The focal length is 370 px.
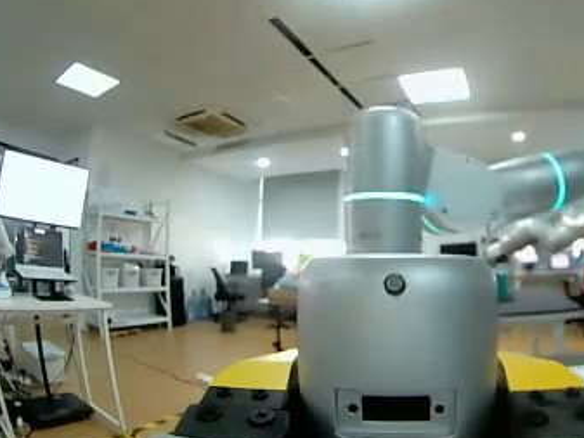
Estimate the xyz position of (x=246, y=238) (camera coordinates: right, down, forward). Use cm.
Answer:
(-78.5, 32.6, 630.9)

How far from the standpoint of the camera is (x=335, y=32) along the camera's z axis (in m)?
2.506

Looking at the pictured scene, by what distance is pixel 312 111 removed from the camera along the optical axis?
13.224 ft

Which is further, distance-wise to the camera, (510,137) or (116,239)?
(116,239)

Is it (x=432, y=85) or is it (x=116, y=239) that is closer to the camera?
(x=432, y=85)

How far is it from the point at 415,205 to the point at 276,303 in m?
2.013

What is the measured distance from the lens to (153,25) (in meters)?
2.427

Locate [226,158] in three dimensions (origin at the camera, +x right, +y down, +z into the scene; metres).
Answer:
(-1.025, -0.886, 5.484)

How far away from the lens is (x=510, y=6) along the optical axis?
184.7 centimetres

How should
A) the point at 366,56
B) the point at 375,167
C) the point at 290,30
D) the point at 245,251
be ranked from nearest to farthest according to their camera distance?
1. the point at 375,167
2. the point at 290,30
3. the point at 366,56
4. the point at 245,251

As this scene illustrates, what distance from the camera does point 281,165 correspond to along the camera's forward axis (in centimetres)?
569.8

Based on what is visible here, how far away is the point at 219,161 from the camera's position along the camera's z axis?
561.8 centimetres

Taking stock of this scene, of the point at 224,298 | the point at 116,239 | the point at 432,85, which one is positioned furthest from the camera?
the point at 224,298

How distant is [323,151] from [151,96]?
248.2 centimetres

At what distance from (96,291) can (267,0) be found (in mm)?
3711

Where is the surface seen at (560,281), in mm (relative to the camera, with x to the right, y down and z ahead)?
(3274, 857, 3646)

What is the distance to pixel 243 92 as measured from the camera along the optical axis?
359.8cm

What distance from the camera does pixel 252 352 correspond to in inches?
150.49

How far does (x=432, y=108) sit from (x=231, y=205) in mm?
3698

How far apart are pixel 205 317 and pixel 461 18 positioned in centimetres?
524.5

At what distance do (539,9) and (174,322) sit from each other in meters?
5.470

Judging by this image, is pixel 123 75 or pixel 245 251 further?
pixel 245 251

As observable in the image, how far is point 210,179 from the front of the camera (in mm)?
5884
